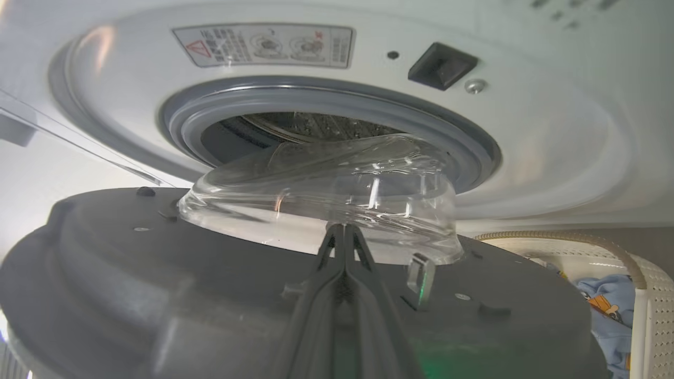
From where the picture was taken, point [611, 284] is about 14 inches away.
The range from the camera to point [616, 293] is 13 inches.
